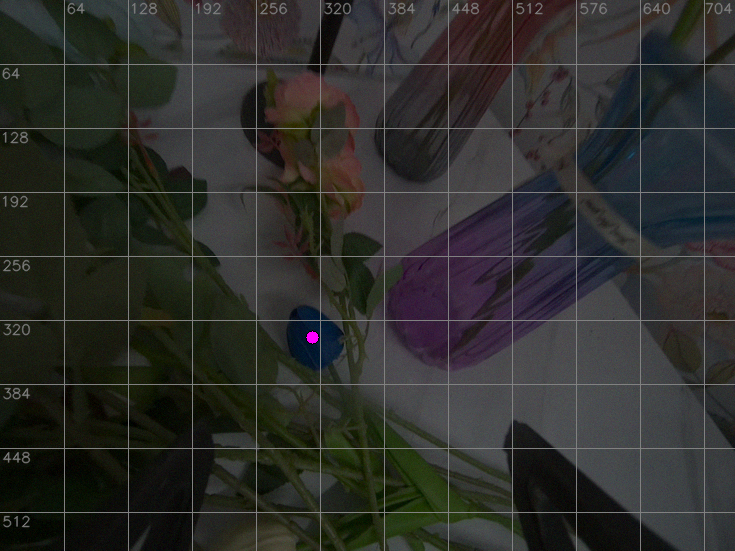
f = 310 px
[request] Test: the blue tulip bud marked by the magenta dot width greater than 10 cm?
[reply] No.
